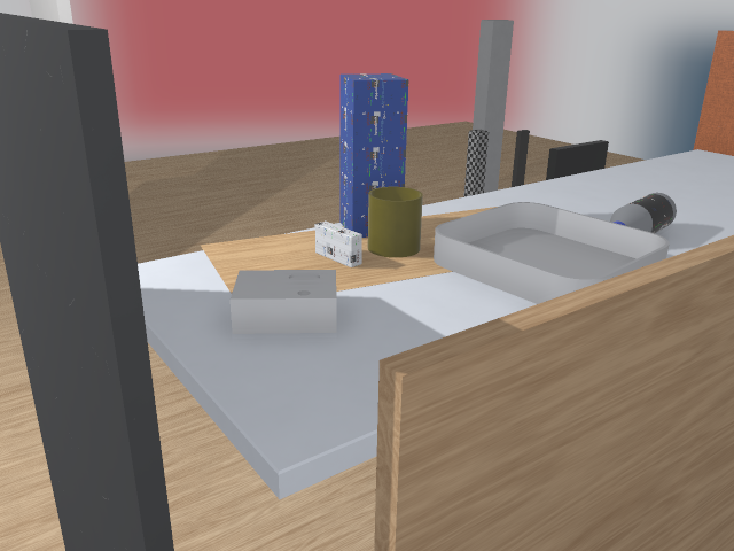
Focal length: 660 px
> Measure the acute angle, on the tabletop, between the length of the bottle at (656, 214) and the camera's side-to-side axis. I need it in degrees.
46 degrees
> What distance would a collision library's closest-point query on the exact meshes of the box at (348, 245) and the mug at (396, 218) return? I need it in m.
0.044 metres
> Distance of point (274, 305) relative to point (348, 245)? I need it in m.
0.222 metres
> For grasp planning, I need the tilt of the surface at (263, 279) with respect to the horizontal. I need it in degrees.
0 degrees
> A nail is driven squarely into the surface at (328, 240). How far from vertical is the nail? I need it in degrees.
90 degrees
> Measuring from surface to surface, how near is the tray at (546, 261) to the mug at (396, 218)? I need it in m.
0.028 metres
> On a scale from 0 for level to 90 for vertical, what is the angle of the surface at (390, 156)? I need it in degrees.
90 degrees
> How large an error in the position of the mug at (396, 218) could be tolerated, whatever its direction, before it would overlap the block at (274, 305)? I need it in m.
0.172 metres
